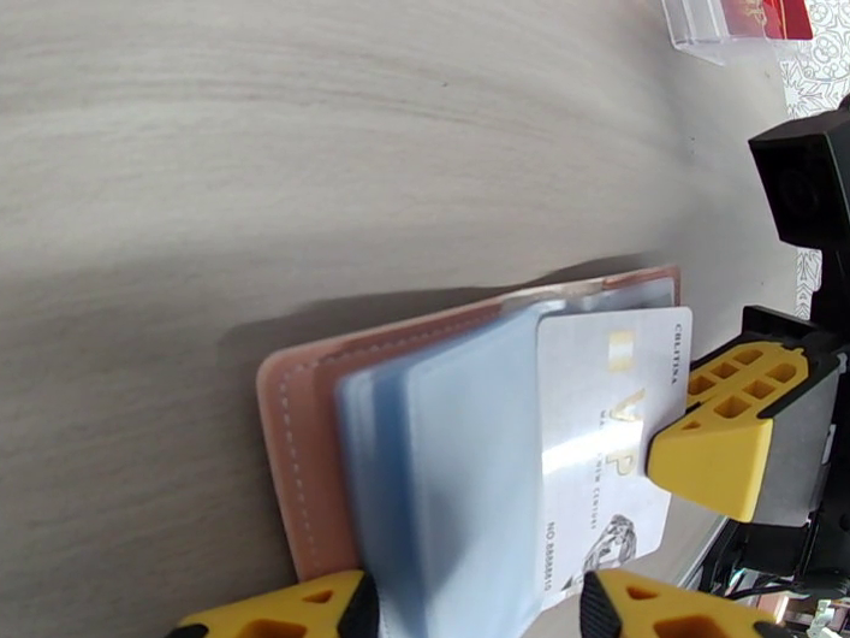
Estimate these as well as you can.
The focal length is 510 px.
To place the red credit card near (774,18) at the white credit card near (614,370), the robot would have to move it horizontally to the left in the image.
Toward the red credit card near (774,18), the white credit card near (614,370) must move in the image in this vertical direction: up.
